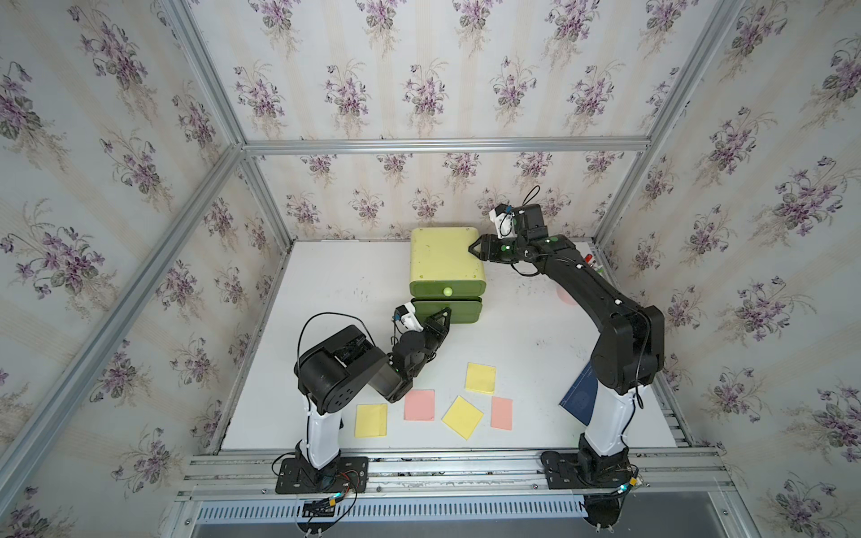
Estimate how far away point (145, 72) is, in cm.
65.8
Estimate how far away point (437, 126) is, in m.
0.951
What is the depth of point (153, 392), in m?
0.676
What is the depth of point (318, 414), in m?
0.514
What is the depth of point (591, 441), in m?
0.652
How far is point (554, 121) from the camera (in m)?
0.949
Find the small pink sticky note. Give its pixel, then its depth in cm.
(502, 411), 85.1 cm
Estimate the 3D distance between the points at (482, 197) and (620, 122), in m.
0.455
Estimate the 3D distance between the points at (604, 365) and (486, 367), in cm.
42.6
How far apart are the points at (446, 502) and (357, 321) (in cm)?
47.3
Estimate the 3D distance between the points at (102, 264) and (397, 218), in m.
0.786
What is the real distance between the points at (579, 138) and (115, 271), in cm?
115.9
